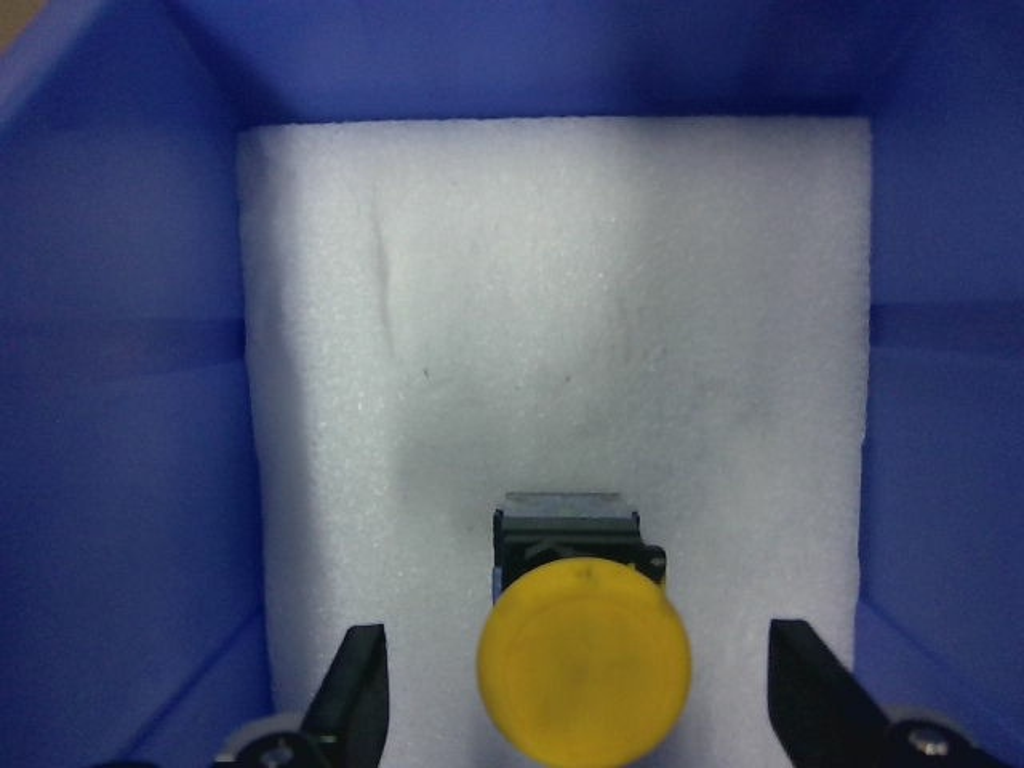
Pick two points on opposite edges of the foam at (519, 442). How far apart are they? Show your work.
True size ≈ 16.8 cm
Endpoints: (256, 444), (859, 441)
Size in the image = √((859 − 256)² + (444 − 441)²) = 603 px
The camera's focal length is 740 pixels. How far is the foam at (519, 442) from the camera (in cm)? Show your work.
Distance from the camera = focal length × true size / size in the image = 740 × 16.8 / 603 = 20.6 cm
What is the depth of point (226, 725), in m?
0.19
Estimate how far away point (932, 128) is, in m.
0.17
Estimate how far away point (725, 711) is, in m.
0.21
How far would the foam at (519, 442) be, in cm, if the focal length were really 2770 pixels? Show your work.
Distance from the camera = focal length × true size / size in the image = 2770 × 16.8 / 603 = 77.2 cm
